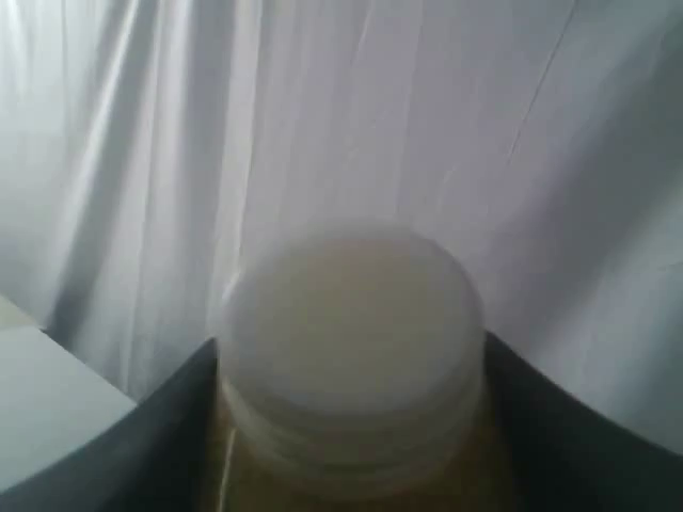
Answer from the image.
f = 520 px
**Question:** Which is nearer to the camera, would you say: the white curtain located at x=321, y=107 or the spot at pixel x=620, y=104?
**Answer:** Pretty sure it's the spot at pixel x=620, y=104.

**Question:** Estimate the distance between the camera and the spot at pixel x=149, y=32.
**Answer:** Its depth is about 93.8 cm.

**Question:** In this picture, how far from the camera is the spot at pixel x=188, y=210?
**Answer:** Roughly 90.4 cm.

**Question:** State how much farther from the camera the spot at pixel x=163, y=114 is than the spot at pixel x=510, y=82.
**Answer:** Approximately 33.2 cm.

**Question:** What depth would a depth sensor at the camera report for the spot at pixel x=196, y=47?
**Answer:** Its depth is about 87.3 cm.

